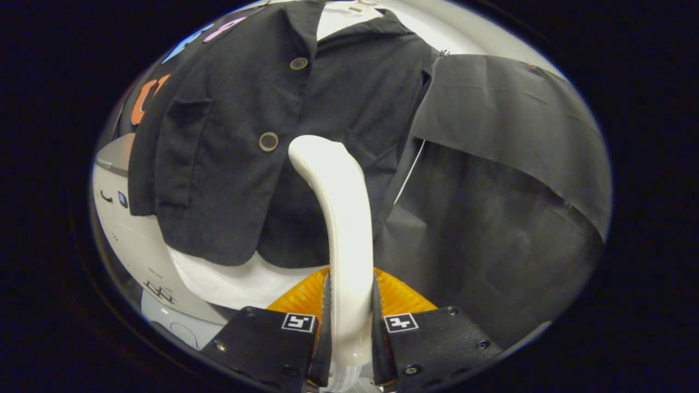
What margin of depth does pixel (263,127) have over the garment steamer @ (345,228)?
4.4 cm
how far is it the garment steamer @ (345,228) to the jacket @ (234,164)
15.9 cm
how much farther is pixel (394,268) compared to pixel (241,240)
65.7 cm
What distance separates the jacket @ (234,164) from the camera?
16.8 cm
